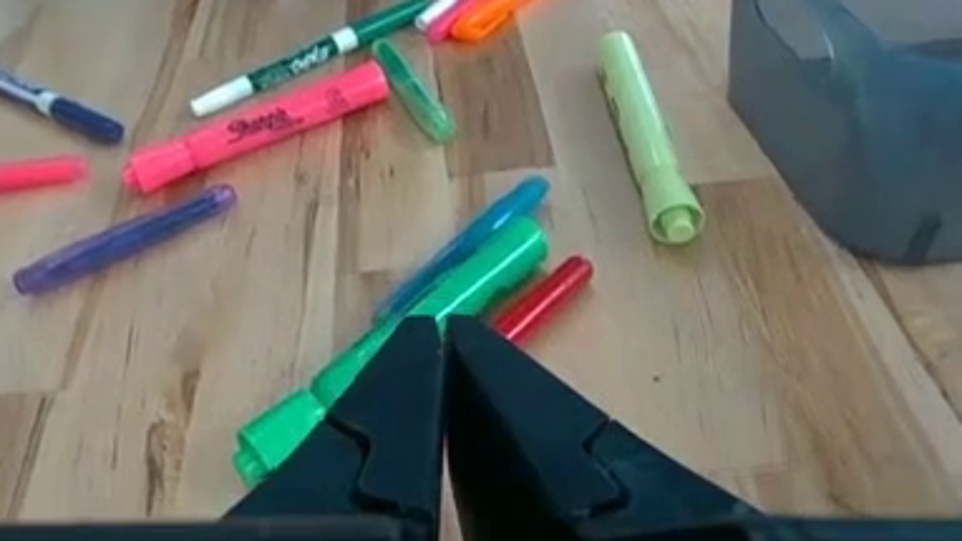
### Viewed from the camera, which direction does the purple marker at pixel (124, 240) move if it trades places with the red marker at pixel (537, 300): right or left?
right

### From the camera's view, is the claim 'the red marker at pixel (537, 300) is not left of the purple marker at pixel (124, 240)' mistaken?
no

